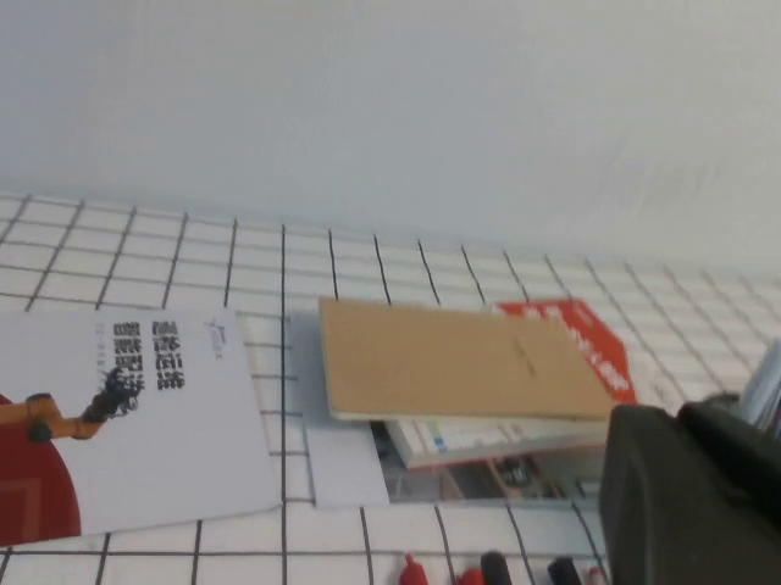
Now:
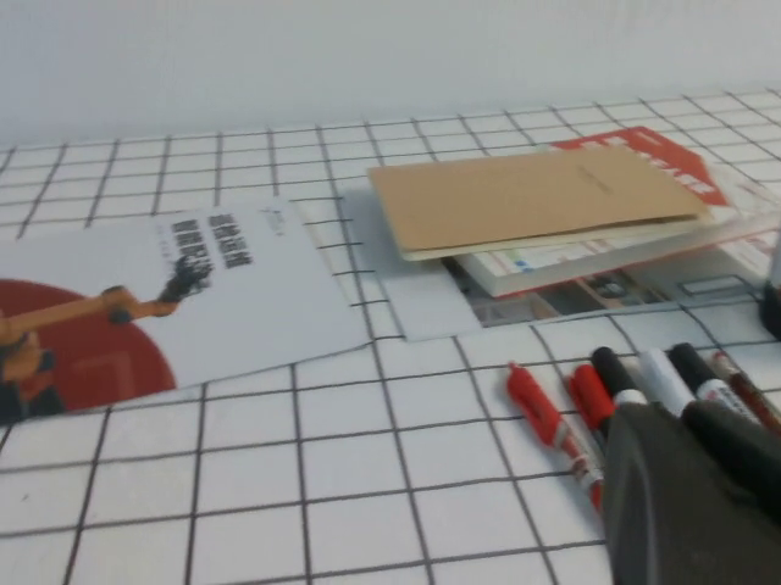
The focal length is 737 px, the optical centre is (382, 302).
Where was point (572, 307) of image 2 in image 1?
[477, 491]
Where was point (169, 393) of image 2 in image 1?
[72, 539]
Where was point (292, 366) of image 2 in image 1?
[199, 523]
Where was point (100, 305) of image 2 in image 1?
[23, 415]
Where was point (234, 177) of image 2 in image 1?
[189, 272]
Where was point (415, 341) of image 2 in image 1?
[323, 509]
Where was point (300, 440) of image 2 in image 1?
out of view
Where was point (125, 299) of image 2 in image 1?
[48, 411]
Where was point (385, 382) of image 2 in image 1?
[285, 556]
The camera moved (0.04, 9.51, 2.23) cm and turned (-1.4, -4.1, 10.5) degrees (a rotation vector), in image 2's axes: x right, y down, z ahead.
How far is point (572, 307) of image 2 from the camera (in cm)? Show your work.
In image 1: (477, 491)
Lens distortion: small
Corrected for the turn = (477, 491) rotated by (1.4, 4.1, -10.5) degrees = (562, 449)
Disparity in y = 449 − 307 = 142 px
Pixels from centre = 449 − 302 = 147 px
Depth = (focal length × move down − pixels from centre × move ahead) / disparity = (737 × 9.51 − 147 × 2.23) / 142 = (7008.87 − 327.81) / 142 = 6681.06 / 142 = 47.0 cm
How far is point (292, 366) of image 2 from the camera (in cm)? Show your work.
In image 1: (199, 523)
Lens distortion: small
Corrected for the turn = (199, 523) rotated by (1.4, 4.1, -10.5) degrees = (295, 525)
Disparity in y = 525 − 366 = 159 px
Pixels from centre = 525 − 302 = 223 px
Depth = (focal length × move down − pixels from centre × move ahead) / disparity = (737 × 9.51 − 223 × 2.23) / 159 = (7008.87 − 497.29) / 159 = 6511.58 / 159 = 41.0 cm
